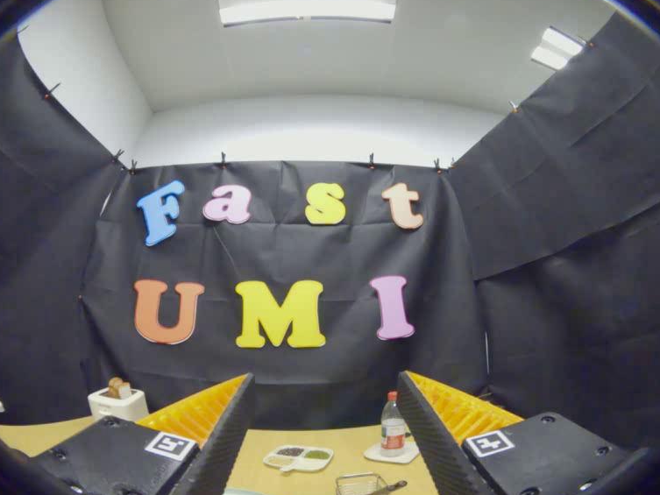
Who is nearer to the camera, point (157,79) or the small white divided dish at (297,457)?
The small white divided dish at (297,457).

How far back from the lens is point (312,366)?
38.2 in.

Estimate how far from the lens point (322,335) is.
41.0 in.

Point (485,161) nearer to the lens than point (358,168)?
Yes.

